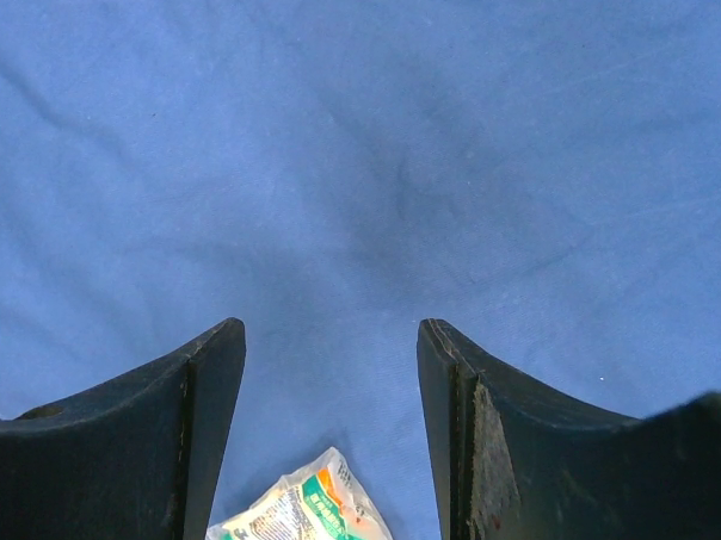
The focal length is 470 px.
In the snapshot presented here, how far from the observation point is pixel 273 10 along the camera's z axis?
0.224 meters

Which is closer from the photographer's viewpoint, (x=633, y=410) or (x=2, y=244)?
(x=633, y=410)

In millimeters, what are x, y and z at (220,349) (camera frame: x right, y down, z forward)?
(-36, 20, 119)

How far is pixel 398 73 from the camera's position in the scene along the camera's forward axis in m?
0.223

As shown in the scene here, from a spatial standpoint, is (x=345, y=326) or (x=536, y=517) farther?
(x=345, y=326)

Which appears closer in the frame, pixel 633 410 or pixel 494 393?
pixel 494 393

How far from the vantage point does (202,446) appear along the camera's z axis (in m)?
0.103

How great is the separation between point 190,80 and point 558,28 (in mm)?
177

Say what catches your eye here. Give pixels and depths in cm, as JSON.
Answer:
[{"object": "cloth", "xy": [355, 140], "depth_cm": 23.2}]

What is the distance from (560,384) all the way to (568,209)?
9.1 centimetres

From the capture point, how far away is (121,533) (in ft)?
0.229

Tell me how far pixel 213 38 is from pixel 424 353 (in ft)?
0.621

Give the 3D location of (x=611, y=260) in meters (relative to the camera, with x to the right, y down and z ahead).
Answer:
(0.123, -0.005, 0.230)

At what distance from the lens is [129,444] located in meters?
0.069

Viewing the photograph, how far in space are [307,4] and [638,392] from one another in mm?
255

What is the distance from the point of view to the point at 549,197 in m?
0.227

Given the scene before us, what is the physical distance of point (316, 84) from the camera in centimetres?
22.9

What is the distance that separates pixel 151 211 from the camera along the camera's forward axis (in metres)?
0.251
